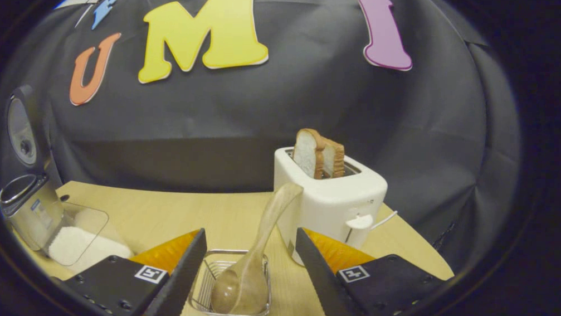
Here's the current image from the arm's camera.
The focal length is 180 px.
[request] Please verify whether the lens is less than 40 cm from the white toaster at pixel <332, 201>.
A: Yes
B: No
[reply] A
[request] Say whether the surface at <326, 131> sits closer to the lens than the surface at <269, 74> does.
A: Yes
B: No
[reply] B
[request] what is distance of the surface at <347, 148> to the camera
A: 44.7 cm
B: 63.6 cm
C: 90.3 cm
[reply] A
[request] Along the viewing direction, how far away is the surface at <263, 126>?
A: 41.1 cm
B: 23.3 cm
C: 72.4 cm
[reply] A
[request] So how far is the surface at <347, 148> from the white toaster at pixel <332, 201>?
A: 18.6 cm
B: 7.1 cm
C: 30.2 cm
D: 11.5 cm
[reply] C
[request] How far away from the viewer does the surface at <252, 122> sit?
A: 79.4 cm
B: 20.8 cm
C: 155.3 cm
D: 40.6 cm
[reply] D
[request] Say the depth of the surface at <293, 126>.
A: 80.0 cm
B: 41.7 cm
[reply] B
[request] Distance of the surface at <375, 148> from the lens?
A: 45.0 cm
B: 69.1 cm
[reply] A
